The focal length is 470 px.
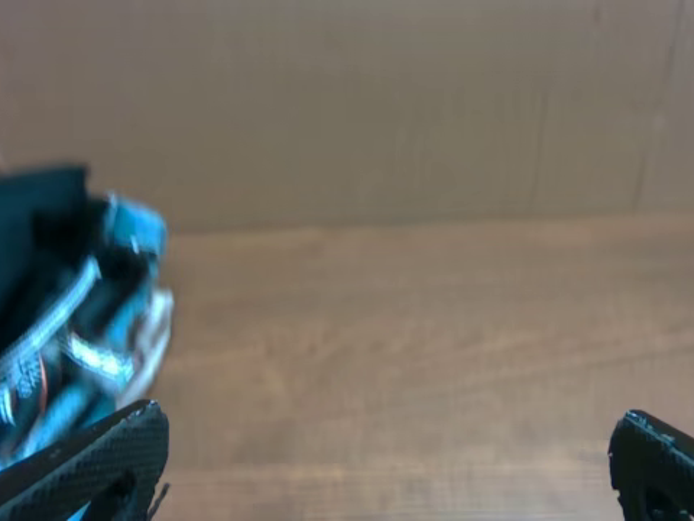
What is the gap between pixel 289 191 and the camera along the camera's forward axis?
2.011 ft

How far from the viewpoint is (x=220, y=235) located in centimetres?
63.1

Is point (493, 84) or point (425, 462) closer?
point (425, 462)

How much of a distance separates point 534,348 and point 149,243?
1.108 feet

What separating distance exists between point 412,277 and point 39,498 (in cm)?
44.8

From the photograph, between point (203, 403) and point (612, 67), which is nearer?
point (203, 403)

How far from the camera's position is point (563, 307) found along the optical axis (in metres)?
0.426

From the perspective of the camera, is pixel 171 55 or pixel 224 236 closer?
pixel 171 55

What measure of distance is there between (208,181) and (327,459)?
0.414m

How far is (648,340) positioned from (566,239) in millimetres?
201

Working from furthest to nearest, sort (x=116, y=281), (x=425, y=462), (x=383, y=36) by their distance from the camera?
(x=383, y=36)
(x=116, y=281)
(x=425, y=462)

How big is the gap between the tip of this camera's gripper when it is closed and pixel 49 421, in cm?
24.2

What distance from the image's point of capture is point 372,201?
61.5 centimetres

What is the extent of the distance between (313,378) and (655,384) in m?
0.262

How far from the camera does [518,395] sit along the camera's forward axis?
1.100ft

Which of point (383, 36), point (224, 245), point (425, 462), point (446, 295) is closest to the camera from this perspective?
point (425, 462)

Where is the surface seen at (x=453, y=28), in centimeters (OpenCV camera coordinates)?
(11.7, -25.6, 50.8)

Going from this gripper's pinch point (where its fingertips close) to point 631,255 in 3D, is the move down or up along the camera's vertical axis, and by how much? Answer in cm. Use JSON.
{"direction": "up", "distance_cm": 4.0}

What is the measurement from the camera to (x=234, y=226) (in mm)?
639

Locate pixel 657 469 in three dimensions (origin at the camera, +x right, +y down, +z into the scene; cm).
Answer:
(5.3, 3.6, 7.5)

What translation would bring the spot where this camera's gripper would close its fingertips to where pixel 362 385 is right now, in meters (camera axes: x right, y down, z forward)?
(0.004, 0.062, 0.265)

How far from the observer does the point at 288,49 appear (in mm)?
528

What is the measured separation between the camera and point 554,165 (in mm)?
581

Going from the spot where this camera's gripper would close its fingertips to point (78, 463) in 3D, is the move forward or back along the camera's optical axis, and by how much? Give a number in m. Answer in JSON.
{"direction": "back", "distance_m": 0.021}

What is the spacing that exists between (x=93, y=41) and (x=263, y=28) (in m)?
0.188

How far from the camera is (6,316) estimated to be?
0.259 meters

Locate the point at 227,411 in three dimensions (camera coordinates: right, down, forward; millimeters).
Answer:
(-85, 109, 348)
